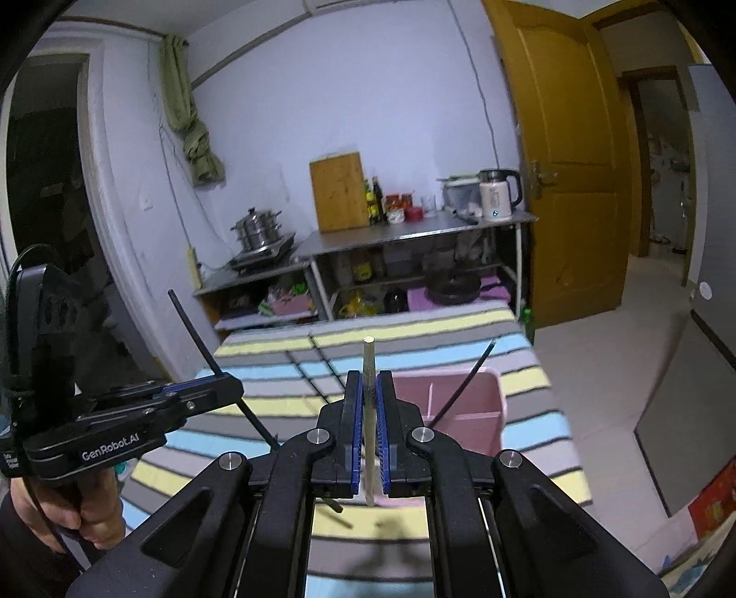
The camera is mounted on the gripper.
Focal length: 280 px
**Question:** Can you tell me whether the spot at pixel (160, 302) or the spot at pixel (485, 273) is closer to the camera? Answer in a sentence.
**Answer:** The closer one is the spot at pixel (160, 302).

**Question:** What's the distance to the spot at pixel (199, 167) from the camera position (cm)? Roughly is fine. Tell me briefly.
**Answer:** About 141 cm.

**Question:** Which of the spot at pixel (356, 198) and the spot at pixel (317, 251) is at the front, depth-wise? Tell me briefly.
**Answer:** Closer: the spot at pixel (317, 251)

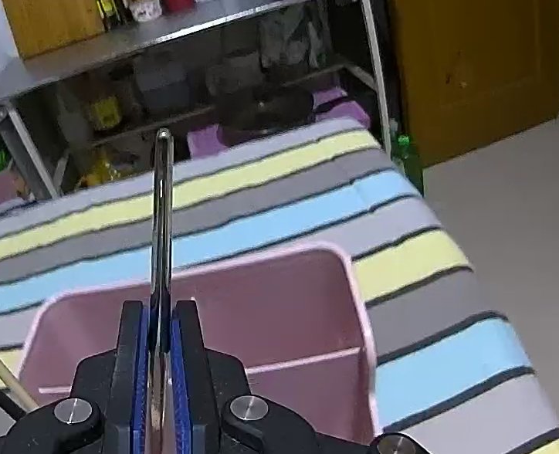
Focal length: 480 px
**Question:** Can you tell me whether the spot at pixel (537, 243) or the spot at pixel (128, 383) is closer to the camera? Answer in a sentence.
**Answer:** The closer one is the spot at pixel (128, 383).

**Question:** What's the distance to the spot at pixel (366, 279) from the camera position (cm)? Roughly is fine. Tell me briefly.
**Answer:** About 38 cm.

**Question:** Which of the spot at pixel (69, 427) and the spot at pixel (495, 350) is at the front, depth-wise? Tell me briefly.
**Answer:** Closer: the spot at pixel (69, 427)

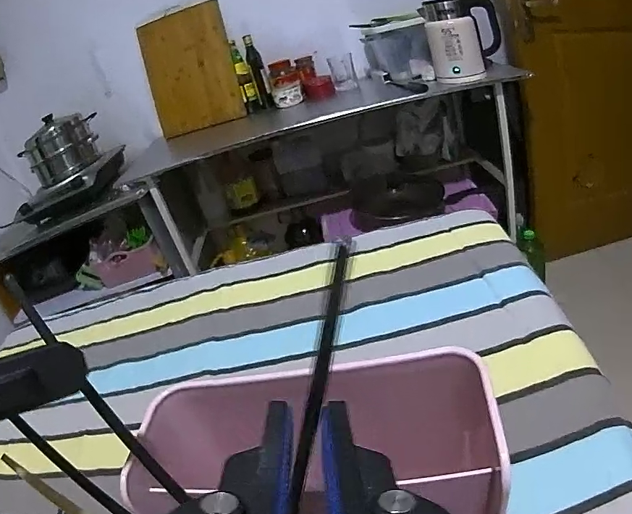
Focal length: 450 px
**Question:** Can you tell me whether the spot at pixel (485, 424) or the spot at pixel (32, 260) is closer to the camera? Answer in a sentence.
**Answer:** The closer one is the spot at pixel (485, 424).

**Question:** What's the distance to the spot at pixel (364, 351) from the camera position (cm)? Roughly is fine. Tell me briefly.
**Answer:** About 39 cm.

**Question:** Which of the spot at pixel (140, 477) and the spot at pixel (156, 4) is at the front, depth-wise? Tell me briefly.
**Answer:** Closer: the spot at pixel (140, 477)

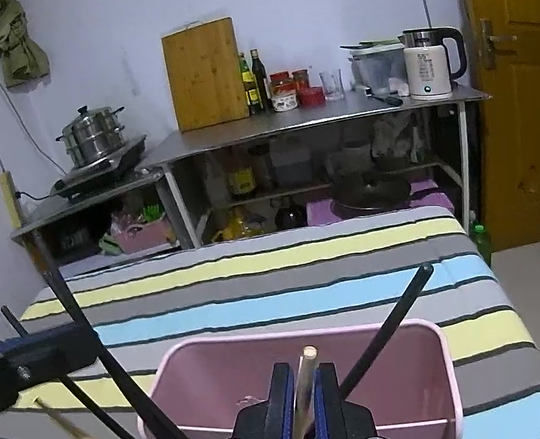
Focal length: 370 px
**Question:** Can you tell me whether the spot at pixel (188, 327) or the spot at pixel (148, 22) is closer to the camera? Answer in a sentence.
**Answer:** The closer one is the spot at pixel (188, 327).

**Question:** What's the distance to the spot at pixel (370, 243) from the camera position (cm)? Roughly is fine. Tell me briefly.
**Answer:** About 49 cm.

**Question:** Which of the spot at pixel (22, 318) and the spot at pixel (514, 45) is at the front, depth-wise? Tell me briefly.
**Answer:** Closer: the spot at pixel (22, 318)

